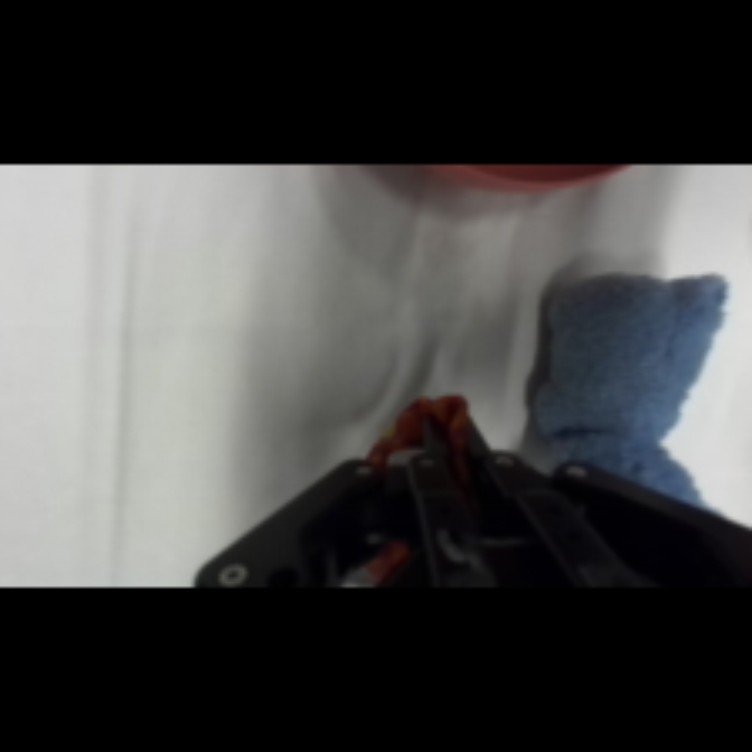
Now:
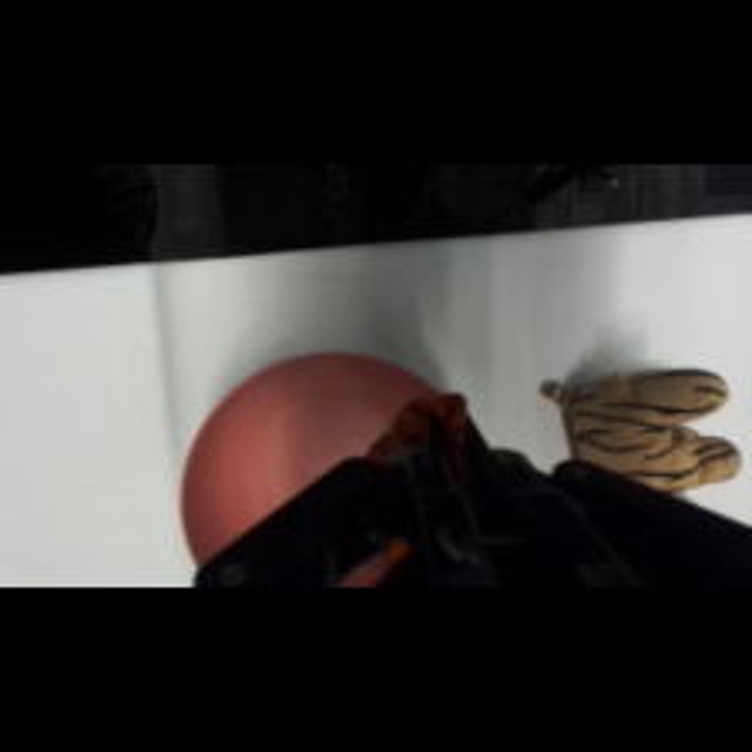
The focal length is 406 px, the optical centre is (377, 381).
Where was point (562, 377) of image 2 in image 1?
out of view
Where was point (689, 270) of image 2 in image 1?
out of view
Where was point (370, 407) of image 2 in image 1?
out of view
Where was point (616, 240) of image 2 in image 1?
out of view
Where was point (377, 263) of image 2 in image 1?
out of view
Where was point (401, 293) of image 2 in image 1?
out of view
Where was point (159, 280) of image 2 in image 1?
out of view
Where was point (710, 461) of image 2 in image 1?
out of view
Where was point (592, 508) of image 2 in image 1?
on the gripper
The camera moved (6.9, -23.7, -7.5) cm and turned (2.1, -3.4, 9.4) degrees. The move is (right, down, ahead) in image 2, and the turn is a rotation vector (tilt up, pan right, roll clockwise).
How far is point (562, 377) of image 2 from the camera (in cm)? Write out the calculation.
Match in image 1: out of view, so can't triangulate
Estimated depth: about 29.1 cm
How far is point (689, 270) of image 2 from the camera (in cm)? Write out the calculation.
Match in image 1: out of view, so can't triangulate
Estimated depth: about 28.9 cm
